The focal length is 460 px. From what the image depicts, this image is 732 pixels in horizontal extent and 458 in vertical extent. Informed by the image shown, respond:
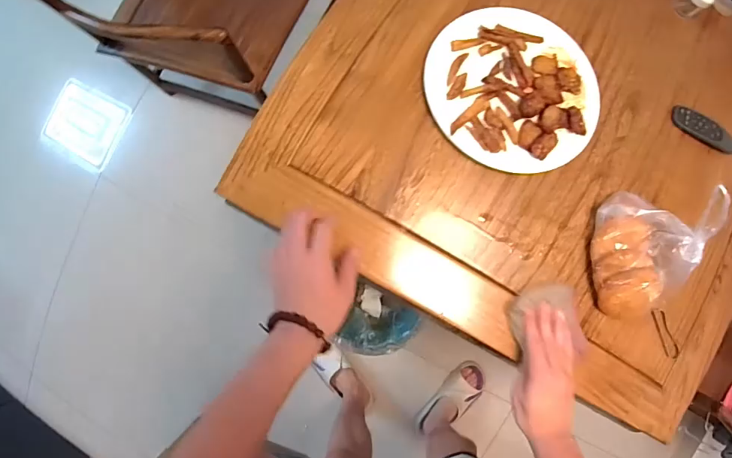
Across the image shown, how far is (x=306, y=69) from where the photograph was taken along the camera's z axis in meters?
0.602

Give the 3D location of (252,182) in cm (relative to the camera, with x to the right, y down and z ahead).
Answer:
(-14.8, -6.3, 59.0)

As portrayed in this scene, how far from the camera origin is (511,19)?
591mm

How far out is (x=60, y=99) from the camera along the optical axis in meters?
3.708

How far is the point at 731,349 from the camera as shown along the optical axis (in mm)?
949

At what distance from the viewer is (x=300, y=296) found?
492 mm

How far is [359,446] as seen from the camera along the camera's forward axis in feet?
3.309

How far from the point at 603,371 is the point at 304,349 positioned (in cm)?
42.8

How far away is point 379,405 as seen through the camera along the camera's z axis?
137.5 cm

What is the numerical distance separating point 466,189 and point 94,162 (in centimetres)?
363.8

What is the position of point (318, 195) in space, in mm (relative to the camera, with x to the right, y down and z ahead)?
(-60, -42, 586)

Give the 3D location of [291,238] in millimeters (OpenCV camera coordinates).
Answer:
(-87, 9, 538)

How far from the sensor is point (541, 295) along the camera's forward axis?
0.564 meters

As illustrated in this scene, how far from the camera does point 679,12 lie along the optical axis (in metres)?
0.604
